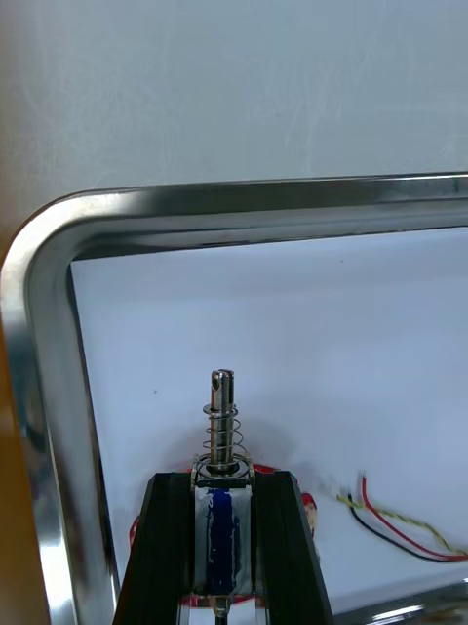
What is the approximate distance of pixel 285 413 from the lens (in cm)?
19.2

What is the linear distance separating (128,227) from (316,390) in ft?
0.394

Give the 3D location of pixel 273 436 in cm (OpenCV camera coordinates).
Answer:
(2.5, 6.7, 19.3)

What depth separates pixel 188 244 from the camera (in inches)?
6.73

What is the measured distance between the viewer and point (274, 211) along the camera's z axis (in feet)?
0.490

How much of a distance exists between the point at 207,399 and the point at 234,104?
0.136 metres

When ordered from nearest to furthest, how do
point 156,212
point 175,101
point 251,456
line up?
point 156,212
point 175,101
point 251,456

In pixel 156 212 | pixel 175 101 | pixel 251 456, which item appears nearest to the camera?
pixel 156 212

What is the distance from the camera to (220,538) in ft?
0.291

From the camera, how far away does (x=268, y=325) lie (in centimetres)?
18.4

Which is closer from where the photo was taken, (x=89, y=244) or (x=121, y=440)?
(x=89, y=244)

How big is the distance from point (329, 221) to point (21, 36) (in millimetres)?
147

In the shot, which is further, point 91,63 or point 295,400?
point 295,400

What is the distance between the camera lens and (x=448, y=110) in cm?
18.9

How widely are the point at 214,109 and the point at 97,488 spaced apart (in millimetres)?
180

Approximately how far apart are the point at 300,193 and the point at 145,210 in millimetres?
60

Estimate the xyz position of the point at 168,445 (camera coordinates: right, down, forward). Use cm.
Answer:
(-2.7, 6.8, 18.3)

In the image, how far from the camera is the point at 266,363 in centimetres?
18.7

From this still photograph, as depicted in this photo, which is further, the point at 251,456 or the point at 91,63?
the point at 251,456

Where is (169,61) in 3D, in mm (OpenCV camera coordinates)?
(-24, -104, 164)

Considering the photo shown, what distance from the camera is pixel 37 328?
0.466ft

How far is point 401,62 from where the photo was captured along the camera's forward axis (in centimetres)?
18.2

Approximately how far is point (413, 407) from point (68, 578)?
0.182m
